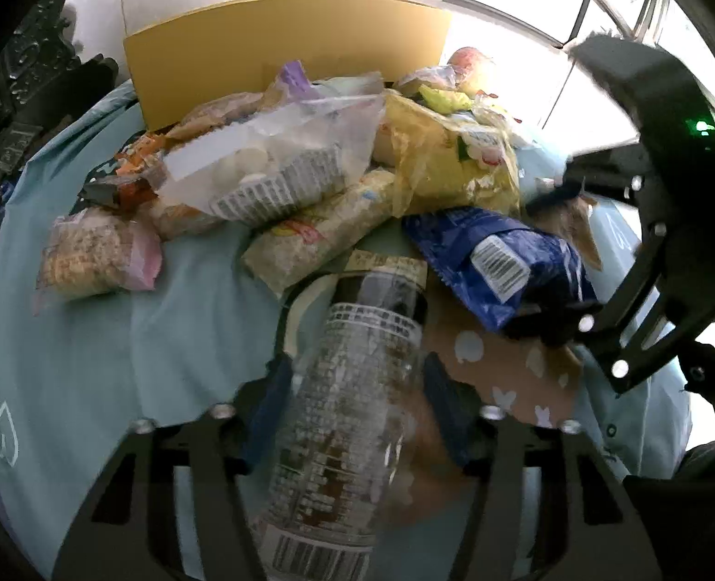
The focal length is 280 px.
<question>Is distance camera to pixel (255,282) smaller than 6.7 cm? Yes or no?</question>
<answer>no</answer>
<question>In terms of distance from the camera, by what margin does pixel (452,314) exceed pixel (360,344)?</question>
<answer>~3.7 cm</answer>
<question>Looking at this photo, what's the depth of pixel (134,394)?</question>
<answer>~10.2 cm</answer>
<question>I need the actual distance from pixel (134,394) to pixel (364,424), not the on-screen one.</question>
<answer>~11.4 cm</answer>
